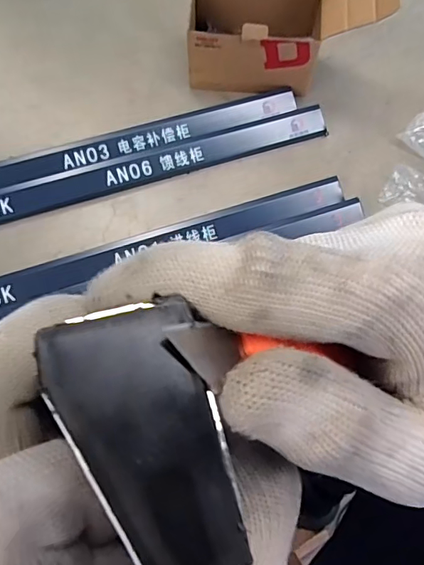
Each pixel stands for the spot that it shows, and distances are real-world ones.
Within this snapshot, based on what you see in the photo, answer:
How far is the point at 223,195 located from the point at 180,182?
97mm

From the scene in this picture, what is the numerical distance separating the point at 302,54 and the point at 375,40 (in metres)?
0.279

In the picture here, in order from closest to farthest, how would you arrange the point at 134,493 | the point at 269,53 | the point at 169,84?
the point at 134,493
the point at 269,53
the point at 169,84

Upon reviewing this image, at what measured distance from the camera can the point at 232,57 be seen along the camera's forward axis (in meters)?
1.022

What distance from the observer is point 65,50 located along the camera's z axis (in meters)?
1.186

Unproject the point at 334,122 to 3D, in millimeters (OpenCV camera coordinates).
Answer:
(285, -374, 1116)

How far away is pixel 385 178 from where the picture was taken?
41.45 inches

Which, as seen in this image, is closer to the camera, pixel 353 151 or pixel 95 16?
pixel 353 151

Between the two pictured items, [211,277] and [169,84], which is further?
[169,84]

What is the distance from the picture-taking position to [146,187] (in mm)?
1036

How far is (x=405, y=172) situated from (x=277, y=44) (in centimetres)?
38.1

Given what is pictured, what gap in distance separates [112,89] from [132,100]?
0.200 feet

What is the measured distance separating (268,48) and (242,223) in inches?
14.75

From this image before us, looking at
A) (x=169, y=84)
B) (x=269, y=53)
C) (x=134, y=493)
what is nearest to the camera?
(x=134, y=493)

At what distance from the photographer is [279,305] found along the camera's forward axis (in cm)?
11.5

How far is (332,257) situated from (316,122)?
1.028m

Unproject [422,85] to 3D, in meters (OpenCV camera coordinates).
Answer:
(0.511, -0.479, 1.155)

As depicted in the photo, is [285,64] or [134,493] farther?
[285,64]

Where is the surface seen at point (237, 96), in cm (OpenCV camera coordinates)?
(6.0, -42.5, 109.4)

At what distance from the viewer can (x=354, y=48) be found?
1144 mm

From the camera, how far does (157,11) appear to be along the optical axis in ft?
3.943

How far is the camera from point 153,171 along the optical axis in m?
1.037

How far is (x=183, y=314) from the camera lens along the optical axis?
4.53 inches
